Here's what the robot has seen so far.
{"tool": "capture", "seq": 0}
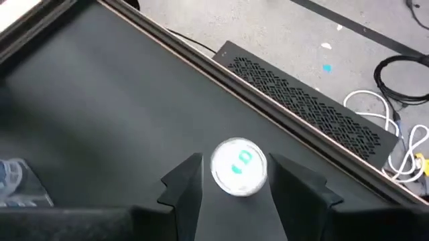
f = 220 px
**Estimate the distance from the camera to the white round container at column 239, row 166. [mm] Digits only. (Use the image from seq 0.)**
206

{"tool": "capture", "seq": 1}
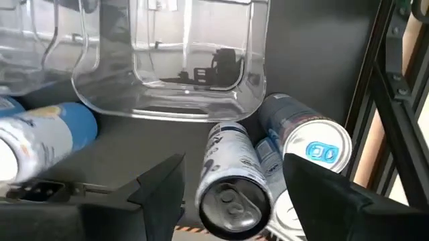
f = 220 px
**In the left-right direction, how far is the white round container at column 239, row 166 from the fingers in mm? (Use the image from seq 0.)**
right 13

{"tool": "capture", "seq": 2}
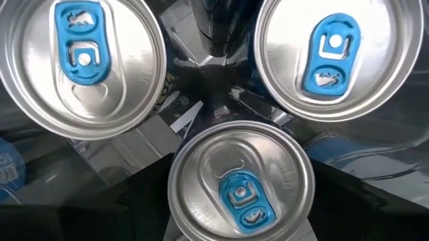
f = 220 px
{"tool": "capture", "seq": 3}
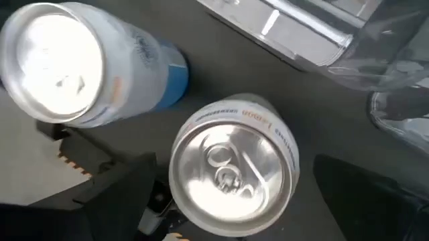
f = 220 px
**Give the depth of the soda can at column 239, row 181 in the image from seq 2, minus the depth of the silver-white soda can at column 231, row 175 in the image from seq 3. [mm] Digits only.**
-23

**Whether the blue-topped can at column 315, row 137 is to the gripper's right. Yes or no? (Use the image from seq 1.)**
Yes

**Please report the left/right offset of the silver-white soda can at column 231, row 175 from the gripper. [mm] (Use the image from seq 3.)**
left 3

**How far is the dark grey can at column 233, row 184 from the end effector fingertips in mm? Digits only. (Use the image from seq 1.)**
57

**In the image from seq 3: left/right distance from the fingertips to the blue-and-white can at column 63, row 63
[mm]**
left 82

